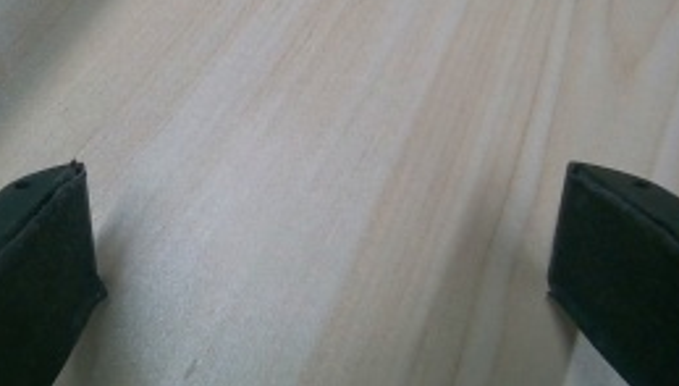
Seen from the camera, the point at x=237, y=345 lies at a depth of 11.2 cm.
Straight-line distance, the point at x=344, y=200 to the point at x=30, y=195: 6.8 cm.
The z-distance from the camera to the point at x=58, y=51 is 13.3 cm.
